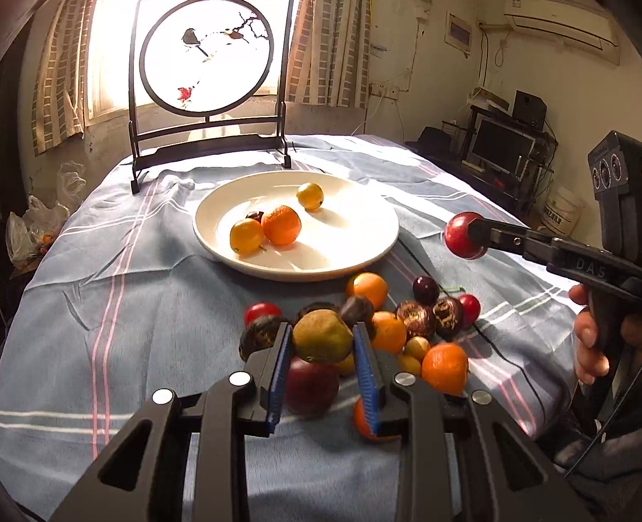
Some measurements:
Operator: Given 7 centimetres, is the surface at 481,252 nearer the camera than that?
Options: Yes | No
Robot: No
Operator: how far away is the surface at 319,80 from the camera in this shot
Options: 93.0 centimetres | 43.0 centimetres
Robot: 93.0 centimetres
Operator: Which is nearer to the camera, would you say: the surface at 528,242 or the surface at 405,325?
Options: the surface at 528,242 | the surface at 405,325
Robot: the surface at 528,242
Operator: What's the camera depth reading for the surface at 348,71?
Options: 38.1 centimetres | 153.2 centimetres | 96.4 centimetres | 60.6 centimetres
Robot: 96.4 centimetres
Operator: Tell me the distance between the camera and the surface at 182,217.
Options: 32.3 centimetres | 49.4 centimetres | 21.1 centimetres
Robot: 32.3 centimetres
